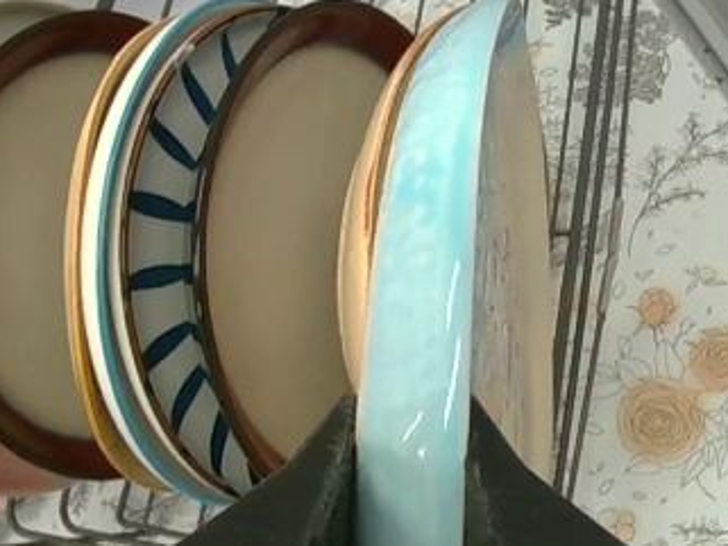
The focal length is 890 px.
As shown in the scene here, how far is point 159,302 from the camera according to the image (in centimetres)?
31.0

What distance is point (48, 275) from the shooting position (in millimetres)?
356

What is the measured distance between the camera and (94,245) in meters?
0.282

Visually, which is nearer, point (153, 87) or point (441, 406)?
point (441, 406)

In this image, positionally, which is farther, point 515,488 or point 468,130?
point 468,130

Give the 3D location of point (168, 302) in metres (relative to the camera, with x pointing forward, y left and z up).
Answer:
(0.314, 0.067, -0.010)

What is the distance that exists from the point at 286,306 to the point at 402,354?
0.670 feet

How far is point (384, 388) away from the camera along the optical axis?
0.364ft

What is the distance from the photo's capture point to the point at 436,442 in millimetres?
108

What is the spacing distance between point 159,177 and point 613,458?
239mm

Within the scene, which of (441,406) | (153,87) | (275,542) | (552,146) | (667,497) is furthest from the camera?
(552,146)

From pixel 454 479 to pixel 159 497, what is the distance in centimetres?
38.1

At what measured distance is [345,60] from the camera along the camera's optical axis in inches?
13.97

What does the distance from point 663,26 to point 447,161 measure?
0.410m

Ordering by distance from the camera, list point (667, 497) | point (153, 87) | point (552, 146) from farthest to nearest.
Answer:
point (552, 146) → point (667, 497) → point (153, 87)

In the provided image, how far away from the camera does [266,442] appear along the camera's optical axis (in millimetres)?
299

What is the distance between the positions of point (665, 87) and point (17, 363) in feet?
1.124

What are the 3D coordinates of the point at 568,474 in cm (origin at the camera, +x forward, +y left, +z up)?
(40.5, -9.4, -9.3)

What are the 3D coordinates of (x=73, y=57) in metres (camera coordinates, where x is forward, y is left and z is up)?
(0.374, 0.118, 0.088)

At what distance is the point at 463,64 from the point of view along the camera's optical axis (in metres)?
0.132

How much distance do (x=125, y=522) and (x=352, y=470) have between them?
1.266 ft

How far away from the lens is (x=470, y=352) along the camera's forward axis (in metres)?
0.112
